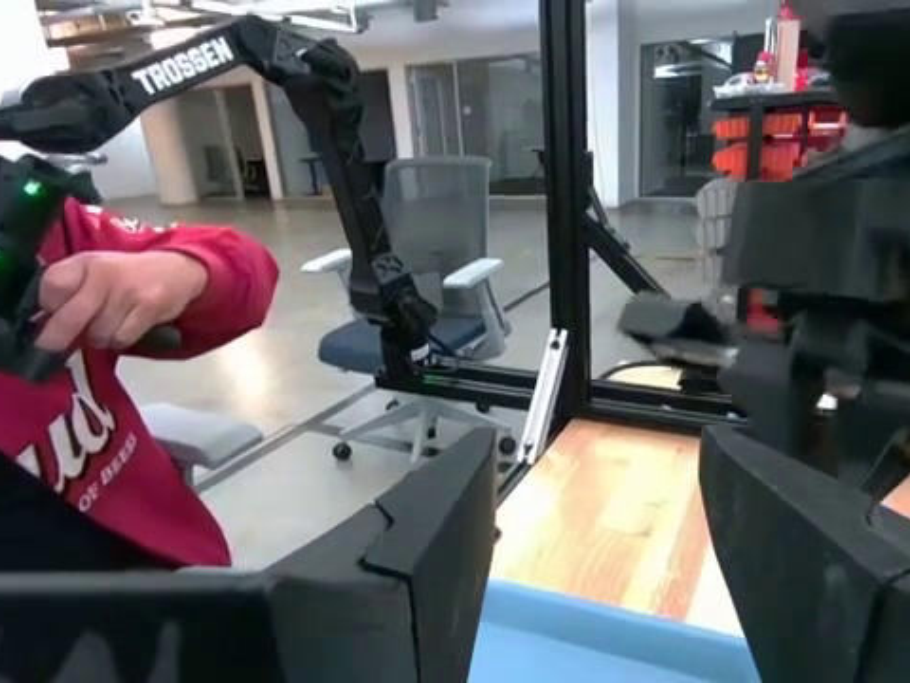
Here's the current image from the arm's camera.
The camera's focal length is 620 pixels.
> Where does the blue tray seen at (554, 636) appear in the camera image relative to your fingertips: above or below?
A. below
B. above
A. below
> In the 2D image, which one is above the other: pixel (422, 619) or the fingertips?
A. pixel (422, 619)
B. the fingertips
B. the fingertips
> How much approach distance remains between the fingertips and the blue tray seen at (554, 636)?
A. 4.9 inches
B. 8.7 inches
B. 8.7 inches
